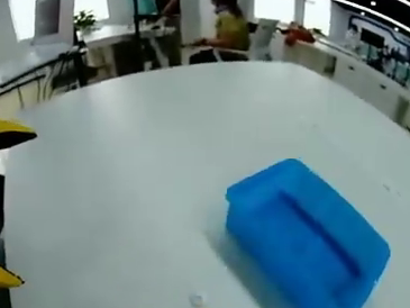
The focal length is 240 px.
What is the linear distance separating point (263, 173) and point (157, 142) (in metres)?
0.19

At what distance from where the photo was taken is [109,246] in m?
0.21

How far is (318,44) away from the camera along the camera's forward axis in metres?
2.74

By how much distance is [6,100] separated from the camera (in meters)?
2.81

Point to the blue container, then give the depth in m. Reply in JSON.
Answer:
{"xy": [307, 241], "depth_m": 0.244}

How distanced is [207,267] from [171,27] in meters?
2.32

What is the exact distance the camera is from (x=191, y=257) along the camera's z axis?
21.6cm

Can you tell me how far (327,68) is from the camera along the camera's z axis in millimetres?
2984

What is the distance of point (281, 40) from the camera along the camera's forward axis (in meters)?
2.68

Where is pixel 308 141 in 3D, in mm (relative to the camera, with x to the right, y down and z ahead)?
(200, -34, 431)

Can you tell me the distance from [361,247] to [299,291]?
10.8 centimetres

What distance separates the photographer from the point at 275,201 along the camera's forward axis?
28.6cm

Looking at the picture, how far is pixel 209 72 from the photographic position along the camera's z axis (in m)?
0.71

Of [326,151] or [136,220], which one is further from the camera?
[326,151]

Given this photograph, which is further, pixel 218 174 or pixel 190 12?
pixel 190 12

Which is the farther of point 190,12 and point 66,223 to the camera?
point 190,12

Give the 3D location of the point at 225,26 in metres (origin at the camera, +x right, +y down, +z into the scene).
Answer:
(0.202, -1.016, 1.686)

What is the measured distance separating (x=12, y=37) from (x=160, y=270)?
448.6 centimetres
